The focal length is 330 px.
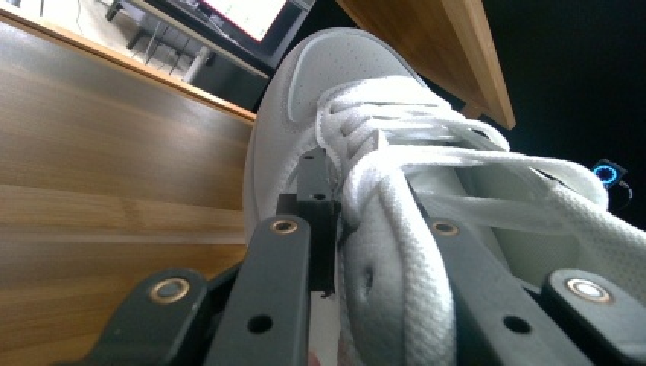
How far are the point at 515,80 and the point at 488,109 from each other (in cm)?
89.8

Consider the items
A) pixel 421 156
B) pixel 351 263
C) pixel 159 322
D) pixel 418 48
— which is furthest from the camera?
pixel 418 48

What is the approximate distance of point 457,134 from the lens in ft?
0.511

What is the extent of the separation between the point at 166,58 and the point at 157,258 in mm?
2315

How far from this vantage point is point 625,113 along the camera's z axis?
0.944 metres

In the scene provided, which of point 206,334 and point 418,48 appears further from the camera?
point 418,48

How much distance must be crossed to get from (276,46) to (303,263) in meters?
1.895

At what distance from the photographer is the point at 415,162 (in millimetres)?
104

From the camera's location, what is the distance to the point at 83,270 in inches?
12.48

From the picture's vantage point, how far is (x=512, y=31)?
3.538ft

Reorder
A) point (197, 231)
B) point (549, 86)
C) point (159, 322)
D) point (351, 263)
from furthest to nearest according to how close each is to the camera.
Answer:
point (549, 86) → point (197, 231) → point (351, 263) → point (159, 322)

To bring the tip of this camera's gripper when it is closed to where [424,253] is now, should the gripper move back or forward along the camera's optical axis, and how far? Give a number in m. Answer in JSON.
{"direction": "back", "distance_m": 0.039}

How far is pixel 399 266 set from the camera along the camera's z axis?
69 millimetres

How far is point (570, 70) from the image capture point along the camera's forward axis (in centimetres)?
100.8

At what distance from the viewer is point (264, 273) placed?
2.50 inches

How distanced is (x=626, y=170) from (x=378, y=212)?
121.2 centimetres

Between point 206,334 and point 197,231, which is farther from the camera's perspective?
point 197,231

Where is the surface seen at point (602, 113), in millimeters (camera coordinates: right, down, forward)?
(828, -206, 971)

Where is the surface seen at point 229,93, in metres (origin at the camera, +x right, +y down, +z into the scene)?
(-0.576, -0.550, 2.031)

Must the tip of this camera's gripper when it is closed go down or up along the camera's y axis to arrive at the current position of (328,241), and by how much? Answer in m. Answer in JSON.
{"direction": "down", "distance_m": 0.020}

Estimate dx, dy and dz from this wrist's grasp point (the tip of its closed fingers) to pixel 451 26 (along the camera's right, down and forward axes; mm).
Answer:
(84, -103, 119)

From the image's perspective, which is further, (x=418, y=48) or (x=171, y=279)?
(x=418, y=48)

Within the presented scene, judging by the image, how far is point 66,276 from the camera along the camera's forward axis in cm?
30.1

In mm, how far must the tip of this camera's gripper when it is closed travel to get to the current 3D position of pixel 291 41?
1825

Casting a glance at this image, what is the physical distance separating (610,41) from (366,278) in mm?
1278

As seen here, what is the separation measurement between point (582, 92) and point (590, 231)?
1192 mm

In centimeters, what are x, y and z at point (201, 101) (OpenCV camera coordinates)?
(-13.4, -9.1, 36.6)
